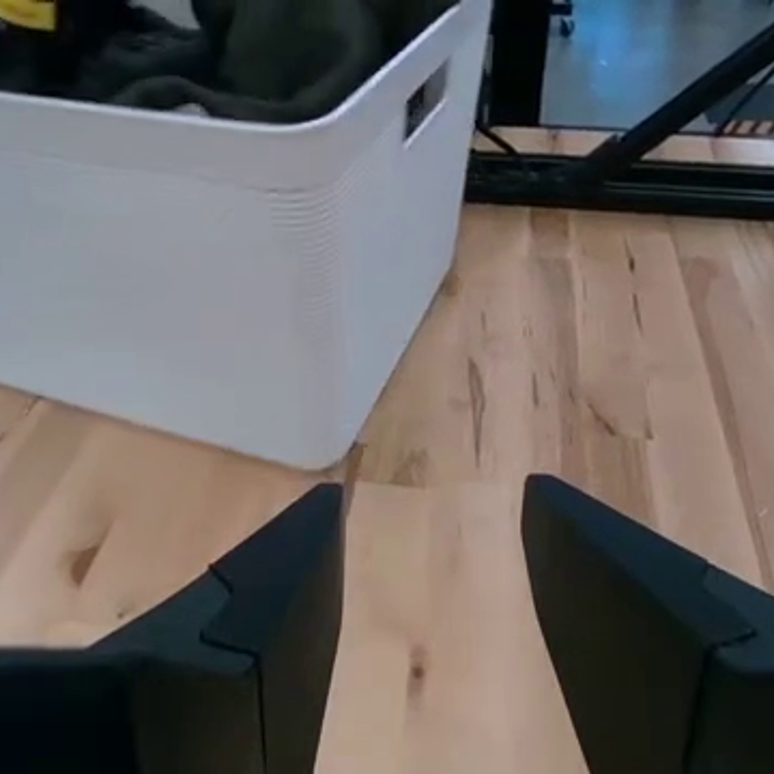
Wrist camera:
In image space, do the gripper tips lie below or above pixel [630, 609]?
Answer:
above
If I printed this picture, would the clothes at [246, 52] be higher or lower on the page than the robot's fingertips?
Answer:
higher
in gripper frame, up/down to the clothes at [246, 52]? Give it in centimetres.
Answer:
up: 9.8 centimeters
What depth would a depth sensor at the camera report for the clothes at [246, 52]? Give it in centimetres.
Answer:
approx. 35.4 centimeters
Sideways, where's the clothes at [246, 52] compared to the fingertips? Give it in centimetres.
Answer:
left: 7.8 centimeters
